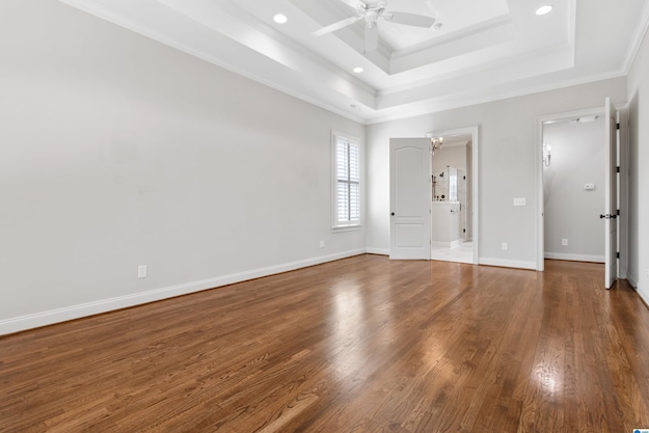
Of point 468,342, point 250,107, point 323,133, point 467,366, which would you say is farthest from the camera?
point 323,133

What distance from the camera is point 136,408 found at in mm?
1669

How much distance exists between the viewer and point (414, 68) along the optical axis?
5035 millimetres

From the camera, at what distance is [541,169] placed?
5.11 meters

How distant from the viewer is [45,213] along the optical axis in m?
2.86

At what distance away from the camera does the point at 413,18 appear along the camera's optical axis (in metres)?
3.31

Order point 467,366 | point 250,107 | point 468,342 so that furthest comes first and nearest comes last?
point 250,107 > point 468,342 > point 467,366

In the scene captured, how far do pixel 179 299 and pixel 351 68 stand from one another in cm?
414

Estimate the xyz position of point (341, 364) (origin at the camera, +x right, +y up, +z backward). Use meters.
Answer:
(0.11, -0.97, -2.09)

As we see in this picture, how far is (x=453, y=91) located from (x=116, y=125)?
492 centimetres

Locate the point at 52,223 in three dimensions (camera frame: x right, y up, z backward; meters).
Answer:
(-2.44, -0.07, -2.90)

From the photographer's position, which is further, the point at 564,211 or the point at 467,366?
the point at 564,211

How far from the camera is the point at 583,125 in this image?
6.02 meters

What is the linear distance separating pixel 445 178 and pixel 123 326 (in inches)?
339

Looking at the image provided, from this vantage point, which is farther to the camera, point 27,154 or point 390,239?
point 390,239

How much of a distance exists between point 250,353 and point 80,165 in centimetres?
243

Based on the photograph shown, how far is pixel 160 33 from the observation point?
3552mm

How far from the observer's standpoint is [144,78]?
11.5 ft

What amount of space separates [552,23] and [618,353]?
370cm

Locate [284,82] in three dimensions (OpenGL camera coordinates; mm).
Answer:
(-611, 2027, -4860)

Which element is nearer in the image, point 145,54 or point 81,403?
point 81,403

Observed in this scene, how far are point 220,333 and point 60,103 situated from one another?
254 cm

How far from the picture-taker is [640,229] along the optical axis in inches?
144
